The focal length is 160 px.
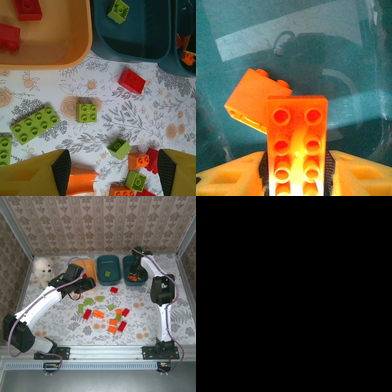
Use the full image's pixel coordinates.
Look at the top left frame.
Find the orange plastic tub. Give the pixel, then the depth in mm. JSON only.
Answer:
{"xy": [79, 45], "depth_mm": 254}

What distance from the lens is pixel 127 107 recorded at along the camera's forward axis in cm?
33.0

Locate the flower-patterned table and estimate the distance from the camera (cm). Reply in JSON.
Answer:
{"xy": [191, 118], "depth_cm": 42.3}

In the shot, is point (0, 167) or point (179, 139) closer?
point (0, 167)

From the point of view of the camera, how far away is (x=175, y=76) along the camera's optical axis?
0.400 metres

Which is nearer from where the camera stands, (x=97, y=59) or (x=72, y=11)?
(x=72, y=11)

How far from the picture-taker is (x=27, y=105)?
250 millimetres

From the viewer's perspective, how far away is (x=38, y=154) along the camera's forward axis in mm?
254

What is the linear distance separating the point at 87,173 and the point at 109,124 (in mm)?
94

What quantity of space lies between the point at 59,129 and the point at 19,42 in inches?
5.76

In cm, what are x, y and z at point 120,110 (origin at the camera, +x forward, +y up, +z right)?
(32.2, -2.5, 4.7)

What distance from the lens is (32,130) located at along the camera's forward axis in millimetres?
242

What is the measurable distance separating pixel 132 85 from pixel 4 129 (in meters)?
0.225

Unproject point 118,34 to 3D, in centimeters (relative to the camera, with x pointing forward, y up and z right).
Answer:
(32.1, 12.9, 4.1)

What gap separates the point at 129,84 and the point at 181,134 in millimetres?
226

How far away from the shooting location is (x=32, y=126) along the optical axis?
0.797ft

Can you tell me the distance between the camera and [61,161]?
8.2 centimetres

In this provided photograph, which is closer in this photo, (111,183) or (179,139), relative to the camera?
(111,183)

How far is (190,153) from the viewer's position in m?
0.418
